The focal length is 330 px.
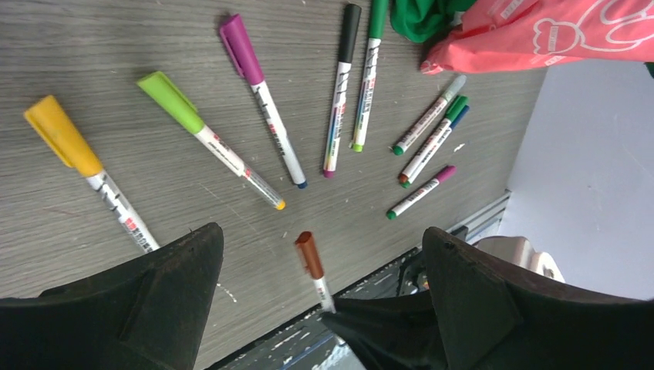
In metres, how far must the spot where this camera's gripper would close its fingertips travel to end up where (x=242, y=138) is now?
0.12

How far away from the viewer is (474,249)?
0.10m

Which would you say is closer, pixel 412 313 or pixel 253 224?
pixel 412 313

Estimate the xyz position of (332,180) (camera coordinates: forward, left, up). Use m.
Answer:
(0.321, -0.006, 0.006)

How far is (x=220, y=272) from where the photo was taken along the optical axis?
271 mm

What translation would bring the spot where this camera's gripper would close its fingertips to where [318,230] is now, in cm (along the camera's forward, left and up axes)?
(18.6, 0.6, -2.5)

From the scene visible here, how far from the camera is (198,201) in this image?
0.23 metres

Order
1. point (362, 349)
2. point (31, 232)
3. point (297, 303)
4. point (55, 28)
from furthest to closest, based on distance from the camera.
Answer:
point (297, 303) → point (362, 349) → point (31, 232) → point (55, 28)

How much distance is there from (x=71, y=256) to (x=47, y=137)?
7.3cm

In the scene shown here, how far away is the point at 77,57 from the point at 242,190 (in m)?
0.13

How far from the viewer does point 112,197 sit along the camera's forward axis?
183mm

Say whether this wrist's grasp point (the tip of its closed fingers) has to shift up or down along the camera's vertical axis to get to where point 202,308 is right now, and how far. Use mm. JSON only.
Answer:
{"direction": "down", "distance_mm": 27}

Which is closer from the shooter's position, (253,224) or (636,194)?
(253,224)

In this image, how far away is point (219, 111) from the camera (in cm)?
21.7

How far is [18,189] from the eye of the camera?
16.3cm

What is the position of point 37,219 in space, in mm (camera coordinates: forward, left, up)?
(172, 151, -17)

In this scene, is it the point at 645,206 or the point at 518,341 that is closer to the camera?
the point at 518,341

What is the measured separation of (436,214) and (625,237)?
40.2 cm

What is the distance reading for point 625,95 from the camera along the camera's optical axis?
55.8 centimetres

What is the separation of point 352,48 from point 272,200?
13.5 cm

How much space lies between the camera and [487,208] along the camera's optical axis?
0.69 m

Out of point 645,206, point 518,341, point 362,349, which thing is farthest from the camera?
point 645,206

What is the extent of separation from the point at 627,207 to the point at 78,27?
812 mm

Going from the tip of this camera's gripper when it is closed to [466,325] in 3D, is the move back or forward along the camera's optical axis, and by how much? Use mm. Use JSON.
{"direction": "back", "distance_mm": 50}

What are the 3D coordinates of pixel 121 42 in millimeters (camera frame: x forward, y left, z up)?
(168, 105, 74)

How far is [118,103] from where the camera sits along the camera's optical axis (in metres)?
0.18

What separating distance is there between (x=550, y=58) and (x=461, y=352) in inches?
9.55
